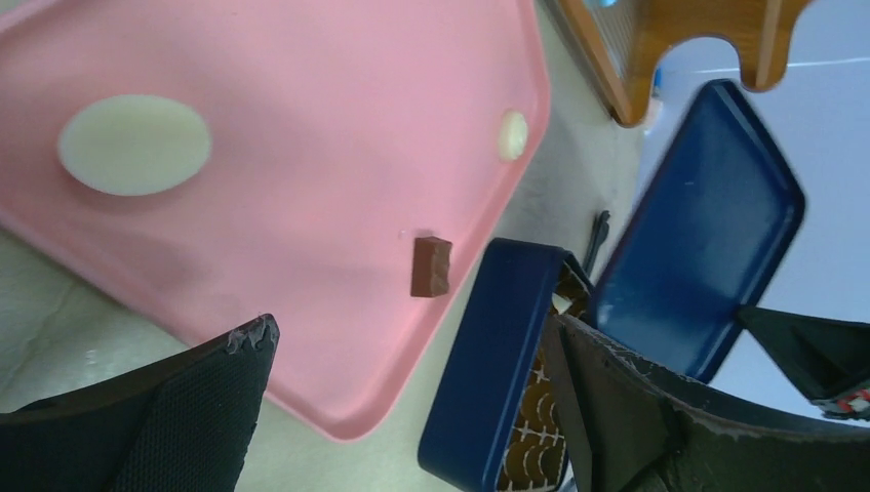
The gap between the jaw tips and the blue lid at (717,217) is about 27 cm.
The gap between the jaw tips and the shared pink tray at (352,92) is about 12 cm.
